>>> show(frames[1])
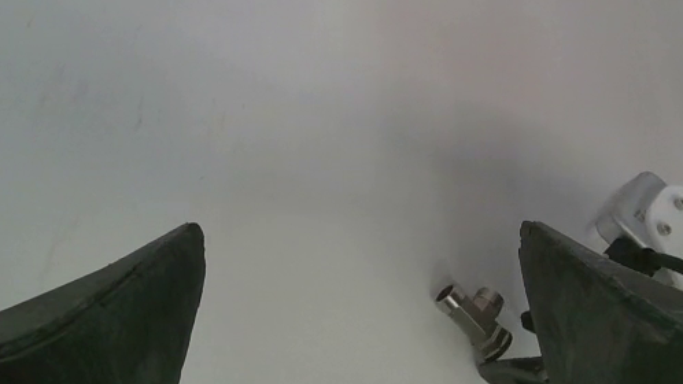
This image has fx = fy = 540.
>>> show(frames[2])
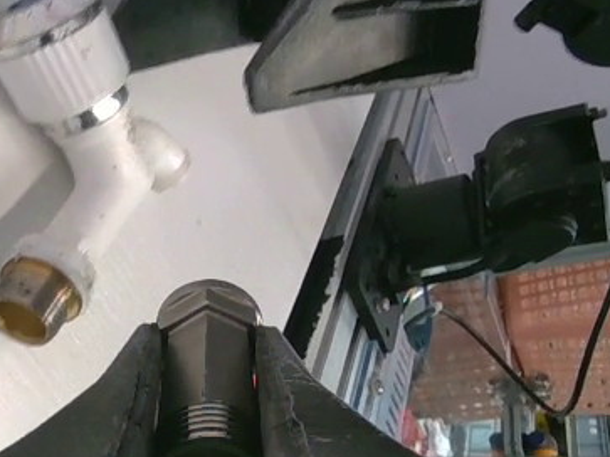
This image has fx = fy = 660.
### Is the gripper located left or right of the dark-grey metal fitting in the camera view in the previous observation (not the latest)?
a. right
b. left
b

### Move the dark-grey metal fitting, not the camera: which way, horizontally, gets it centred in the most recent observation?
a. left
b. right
b

